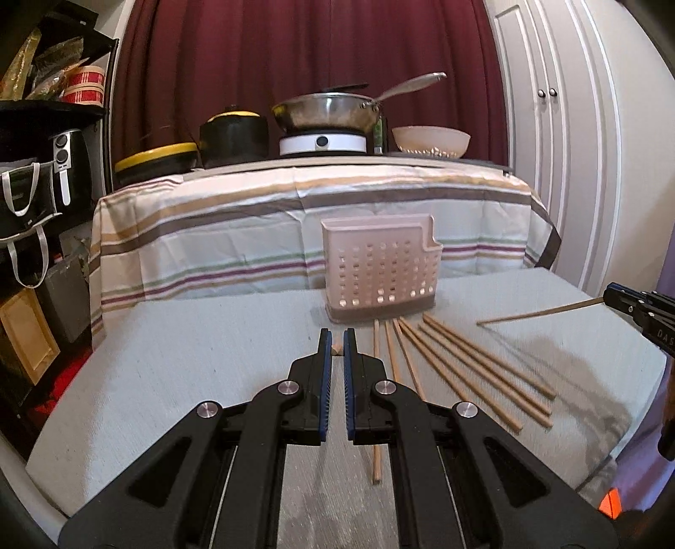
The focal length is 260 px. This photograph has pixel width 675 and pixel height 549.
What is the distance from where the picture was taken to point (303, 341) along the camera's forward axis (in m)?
0.352

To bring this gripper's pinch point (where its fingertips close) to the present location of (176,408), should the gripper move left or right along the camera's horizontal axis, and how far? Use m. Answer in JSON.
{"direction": "left", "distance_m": 0.183}

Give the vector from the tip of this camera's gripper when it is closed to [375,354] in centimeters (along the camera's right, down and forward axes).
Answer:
(4.9, 7.0, 18.8)

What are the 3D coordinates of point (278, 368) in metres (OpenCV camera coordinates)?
(-0.073, 0.118, 0.302)

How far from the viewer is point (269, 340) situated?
0.354 metres

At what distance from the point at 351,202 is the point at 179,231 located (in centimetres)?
39.8

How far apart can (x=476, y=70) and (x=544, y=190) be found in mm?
591

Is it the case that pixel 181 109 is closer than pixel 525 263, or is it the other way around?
pixel 525 263

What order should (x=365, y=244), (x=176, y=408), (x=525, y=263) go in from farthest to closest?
(x=525, y=263) → (x=365, y=244) → (x=176, y=408)

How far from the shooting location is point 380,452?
0.192 m

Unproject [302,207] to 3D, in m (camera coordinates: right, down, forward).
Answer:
(-0.073, -0.136, 0.531)

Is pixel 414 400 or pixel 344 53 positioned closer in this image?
pixel 414 400

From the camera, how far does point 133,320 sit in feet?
1.263

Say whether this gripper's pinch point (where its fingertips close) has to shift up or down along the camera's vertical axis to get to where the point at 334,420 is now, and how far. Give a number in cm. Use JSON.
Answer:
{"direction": "down", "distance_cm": 11.2}

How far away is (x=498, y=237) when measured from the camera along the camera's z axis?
59.0 cm

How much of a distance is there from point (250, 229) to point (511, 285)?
1.908 feet

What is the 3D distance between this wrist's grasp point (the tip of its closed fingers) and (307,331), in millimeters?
252

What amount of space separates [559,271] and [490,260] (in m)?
0.515

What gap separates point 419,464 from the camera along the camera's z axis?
4.3 cm

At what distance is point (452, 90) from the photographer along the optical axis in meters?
0.890

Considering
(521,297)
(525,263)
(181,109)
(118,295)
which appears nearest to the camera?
(521,297)

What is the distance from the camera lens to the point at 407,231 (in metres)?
0.356

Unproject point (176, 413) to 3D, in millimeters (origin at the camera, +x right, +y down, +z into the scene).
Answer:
(-180, 157, 219)

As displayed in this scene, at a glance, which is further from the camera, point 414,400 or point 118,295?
point 118,295

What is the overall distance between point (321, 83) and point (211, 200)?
0.761 metres

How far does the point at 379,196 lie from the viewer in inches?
21.23

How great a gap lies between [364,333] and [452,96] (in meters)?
1.152
